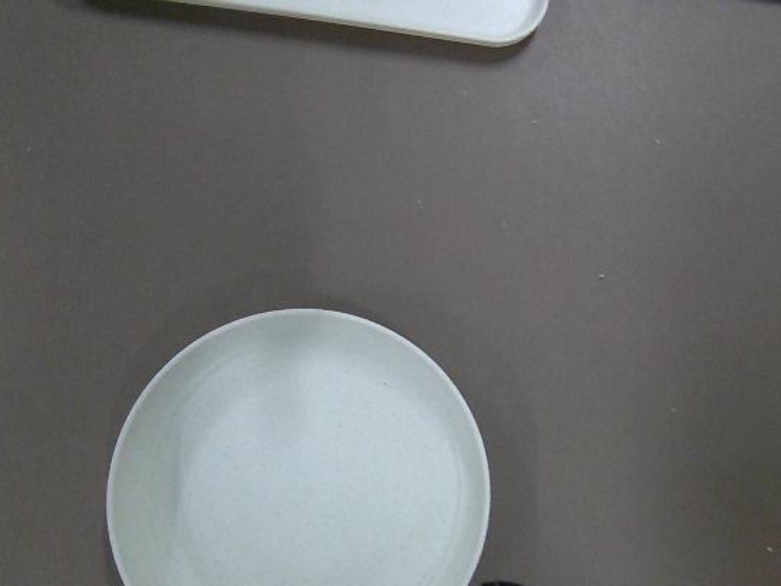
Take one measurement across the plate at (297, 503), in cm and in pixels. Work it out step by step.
Physical size ≈ 19.9 cm
Opposite edges: (108, 499), (488, 499)
Apparent size = 488 - 108 = 380 px
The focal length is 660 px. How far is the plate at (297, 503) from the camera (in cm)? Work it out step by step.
Distance = focal length × physical size / apparent size = 660 × 19.9 / 380 = 34.6 cm
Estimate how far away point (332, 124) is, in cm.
39.9
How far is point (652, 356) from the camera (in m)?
0.405
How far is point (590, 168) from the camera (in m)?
0.412
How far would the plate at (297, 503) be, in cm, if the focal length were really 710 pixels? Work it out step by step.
Distance = focal length × physical size / apparent size = 710 × 19.9 / 380 = 37.2 cm
